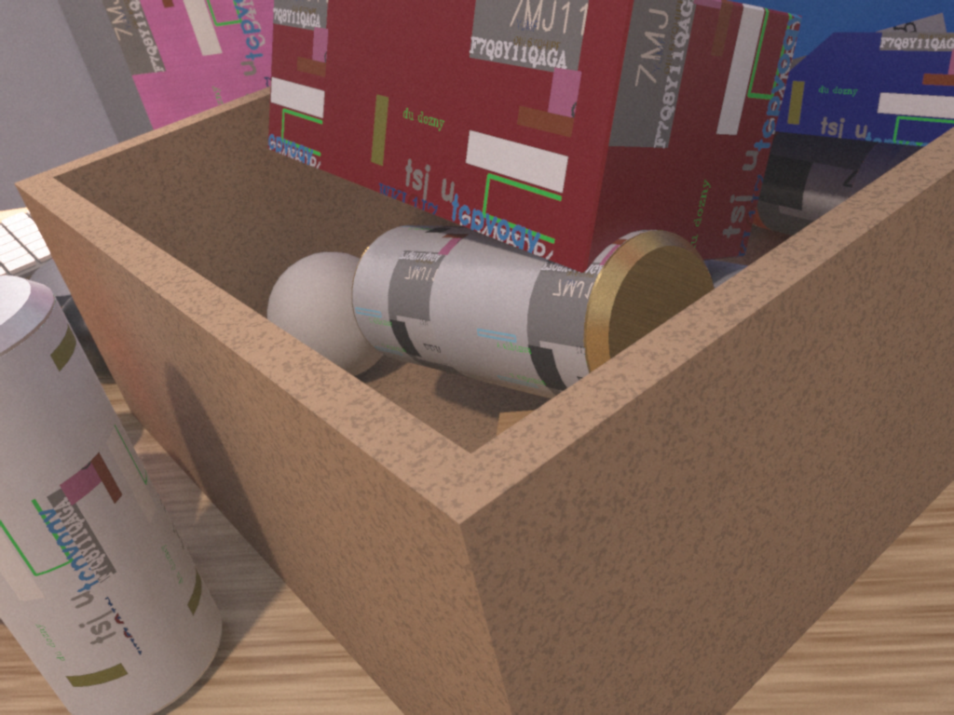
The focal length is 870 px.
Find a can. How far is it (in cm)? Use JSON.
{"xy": [517, 303], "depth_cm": 25.0}
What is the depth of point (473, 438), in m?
0.351
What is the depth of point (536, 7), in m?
0.233
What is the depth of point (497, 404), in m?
0.367
